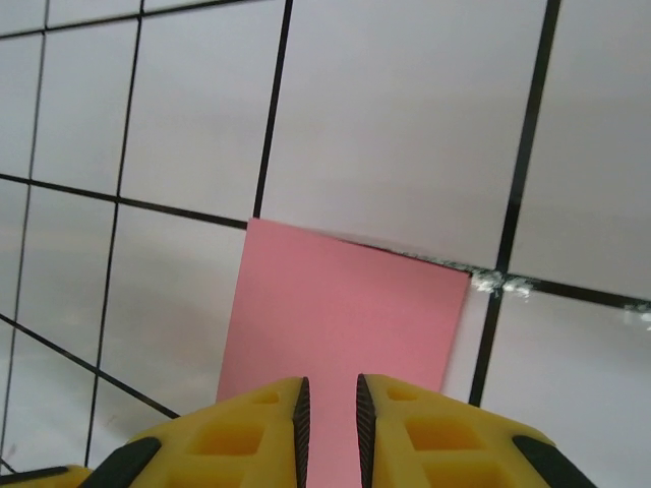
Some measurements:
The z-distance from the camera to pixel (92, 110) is 9.3 in.
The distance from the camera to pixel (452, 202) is 5.3 in.
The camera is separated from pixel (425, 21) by 5.4 in.
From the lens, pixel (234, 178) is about 7.1 in away.
